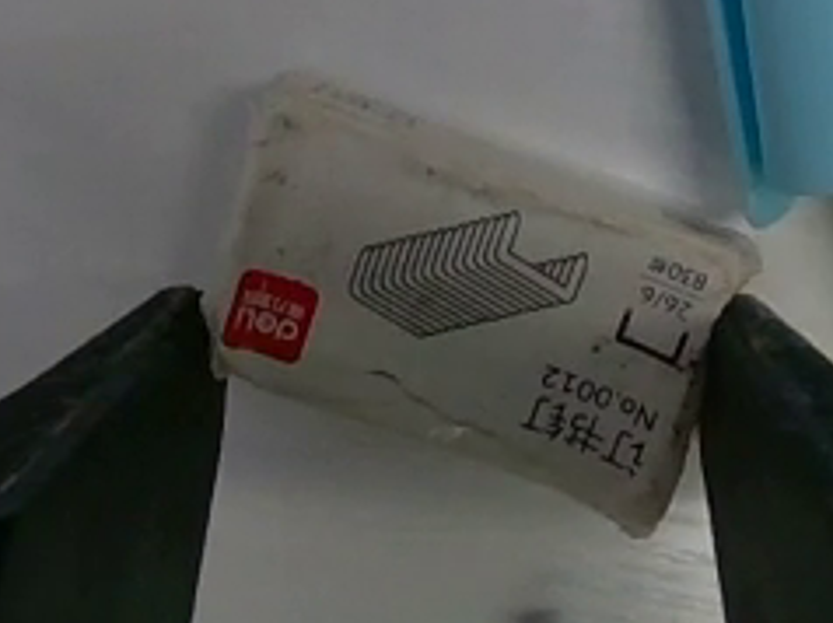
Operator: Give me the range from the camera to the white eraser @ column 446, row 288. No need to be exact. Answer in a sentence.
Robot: In camera coordinates, the white eraser @ column 446, row 288 has a depth of 5 inches.
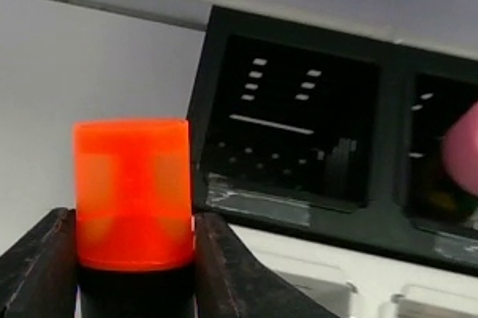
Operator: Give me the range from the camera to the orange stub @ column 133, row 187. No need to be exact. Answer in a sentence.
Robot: In camera coordinates, the orange stub @ column 133, row 187 has a depth of 5 inches.
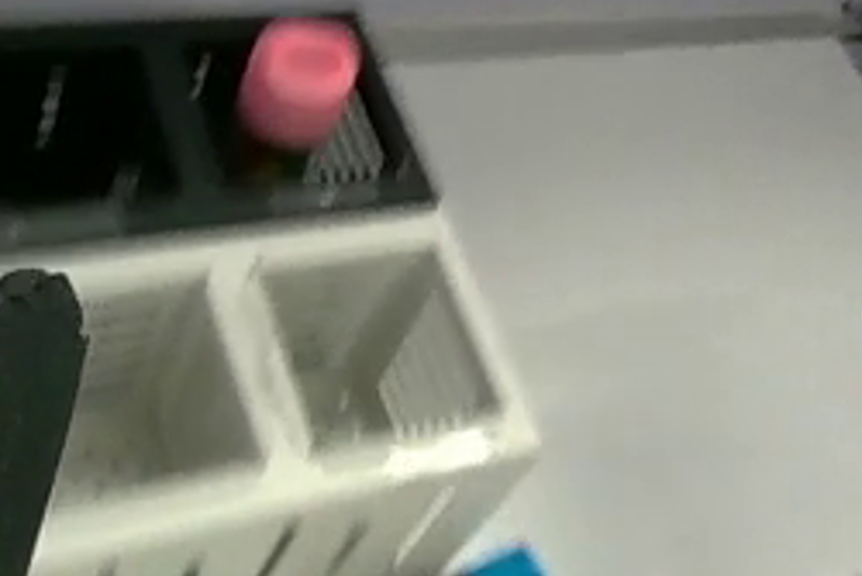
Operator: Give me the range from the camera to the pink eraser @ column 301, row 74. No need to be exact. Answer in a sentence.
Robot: In camera coordinates, the pink eraser @ column 301, row 74 has a depth of 21 inches.
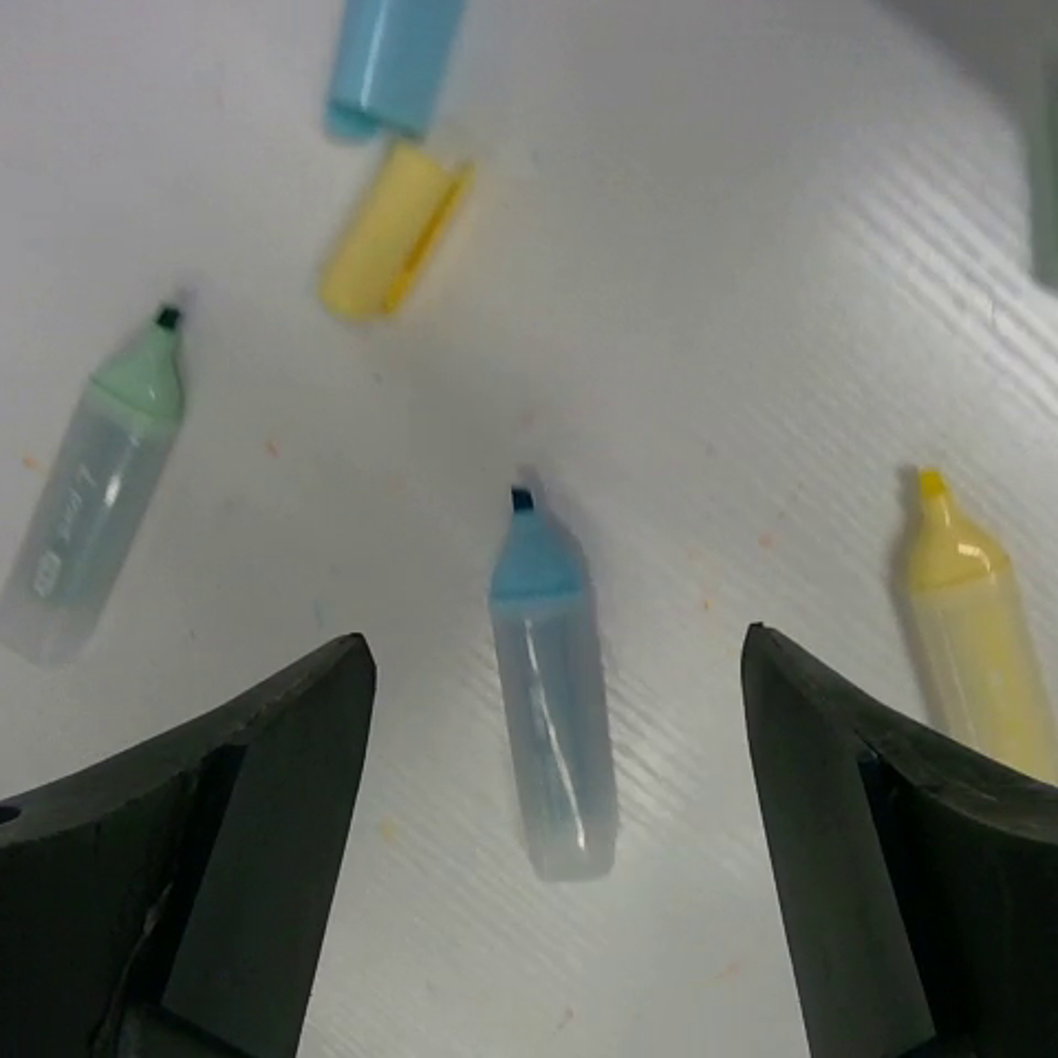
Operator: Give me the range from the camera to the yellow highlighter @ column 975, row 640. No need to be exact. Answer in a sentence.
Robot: In camera coordinates, the yellow highlighter @ column 975, row 640 has a depth of 8 inches.
